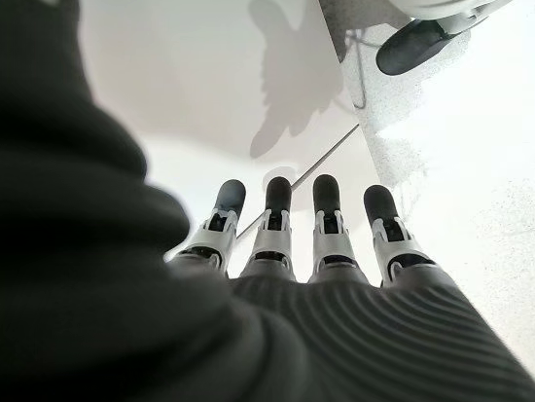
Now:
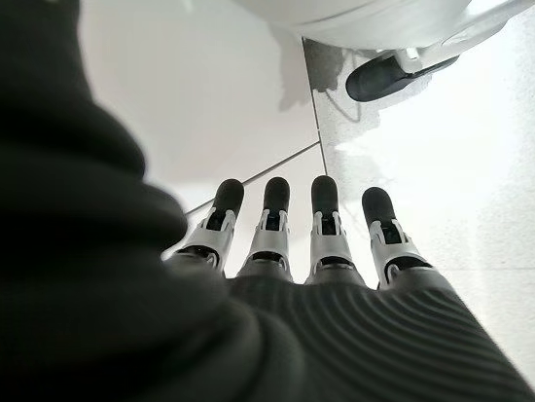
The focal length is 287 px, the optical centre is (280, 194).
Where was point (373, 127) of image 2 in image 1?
[412, 99]
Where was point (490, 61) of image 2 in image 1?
[531, 6]
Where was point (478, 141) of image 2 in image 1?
[530, 92]
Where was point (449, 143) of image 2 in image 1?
[499, 100]
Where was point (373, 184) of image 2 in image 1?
[419, 157]
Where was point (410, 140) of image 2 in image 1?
[454, 104]
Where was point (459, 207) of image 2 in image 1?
[519, 166]
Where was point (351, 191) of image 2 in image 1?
[397, 169]
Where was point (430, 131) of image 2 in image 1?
[475, 91]
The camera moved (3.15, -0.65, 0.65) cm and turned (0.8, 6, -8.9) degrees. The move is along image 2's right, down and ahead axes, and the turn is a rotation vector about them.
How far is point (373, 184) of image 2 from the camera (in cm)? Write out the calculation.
Same point in image 1: (419, 157)
Lens distortion: small
With the camera's turn undone = (419, 157) rotated by (-0.8, -6, 8.9) degrees = (387, 181)
Shift in x = 387 − 373 = 14 px
Pixels from centre = 387 − 280 = 107 px
Depth = (focal length × move right − pixels from centre × move ahead) / shift = (287 × 3.15 − 107 × 0.65) / 14 = (904.05 − 69.55) / 14 = 834.5 / 14 = 59.6 cm
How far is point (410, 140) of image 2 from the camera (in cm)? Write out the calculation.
Same point in image 1: (454, 104)
Lens distortion: small
With the camera's turn undone = (454, 104) rotated by (-0.8, -6, 8.9) degrees = (425, 137)
Shift in x = 425 − 410 = 15 px
Pixels from centre = 425 − 280 = 145 px
Depth = (focal length × move right − pixels from centre × move ahead) / shift = (287 × 3.15 − 145 × 0.65) / 15 = (904.05 − 94.25) / 15 = 809.8 / 15 = 54.0 cm
